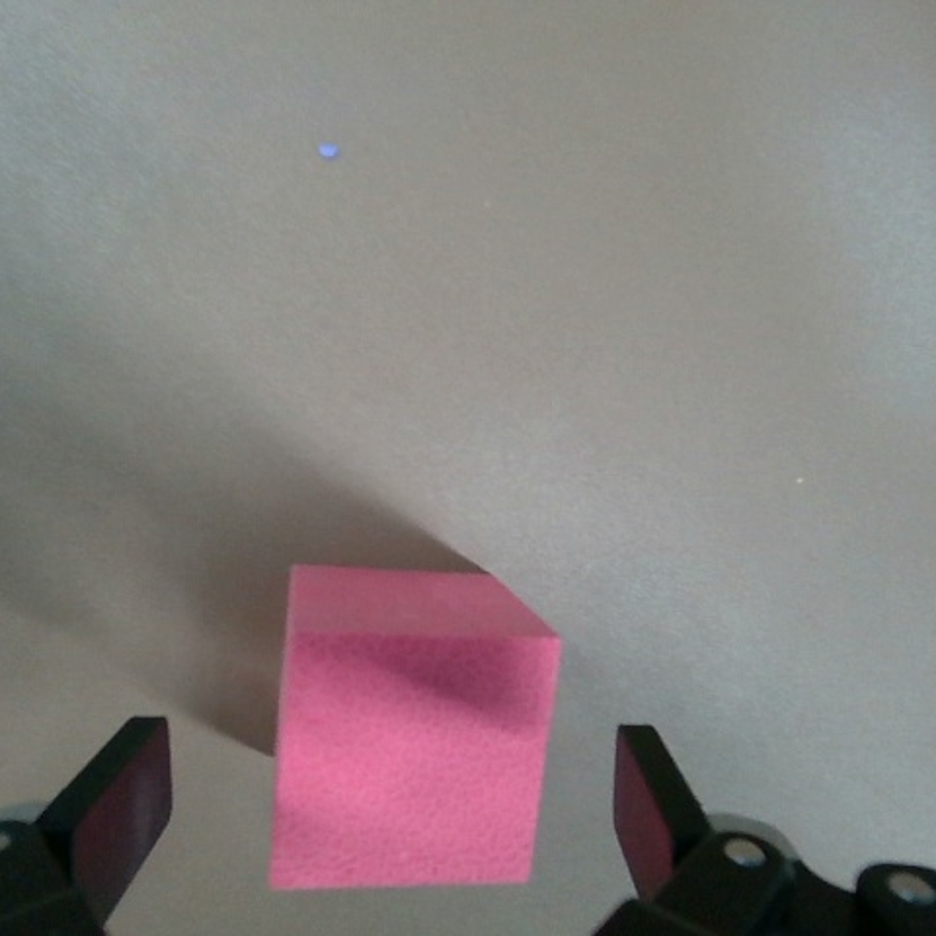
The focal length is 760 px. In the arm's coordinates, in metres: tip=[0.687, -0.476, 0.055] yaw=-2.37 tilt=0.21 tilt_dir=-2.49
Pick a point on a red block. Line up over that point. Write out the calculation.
Red block: at (410, 753)
Where the gripper would land: (393, 762)
Offset right in the picture ≈ 0.003 m
Offset up in the picture ≈ 0.004 m
Picture right, in the arm's axes = (cos(yaw), sin(yaw)) = (cos(-2.37), sin(-2.37)) = (-0.717, -0.697)
Picture up, in the arm's axes = (-sin(yaw), cos(yaw)) = (0.697, -0.717)
Move = offset right × picture right + offset up × picture up = 0.003 × (-0.717, -0.697) + 0.004 × (0.697, -0.717) = (0.001, -0.005) m
New position = tip + move = (0.687, -0.476) + (0.001, -0.005) = (0.688, -0.481) m
Length of the move = √(0.001² + (-0.005)²) = 0.005 m
Already lined up (within 0.02 m)? 0.005 < 0.02, so yes
